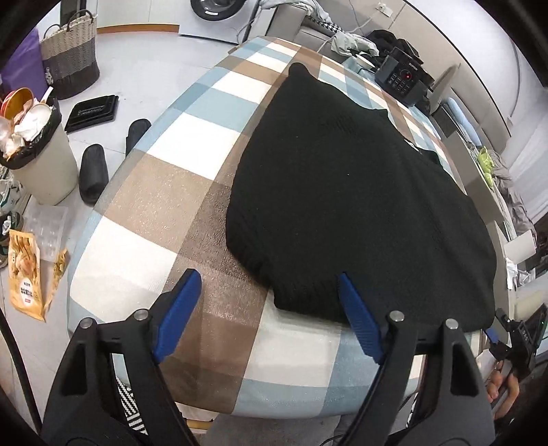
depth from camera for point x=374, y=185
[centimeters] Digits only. 17.6
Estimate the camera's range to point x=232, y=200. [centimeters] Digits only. 15.6
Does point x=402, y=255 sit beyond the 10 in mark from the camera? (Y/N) N
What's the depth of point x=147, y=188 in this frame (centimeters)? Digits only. 15.3
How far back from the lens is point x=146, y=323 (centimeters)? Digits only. 6.4
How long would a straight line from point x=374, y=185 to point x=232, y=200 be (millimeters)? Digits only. 128
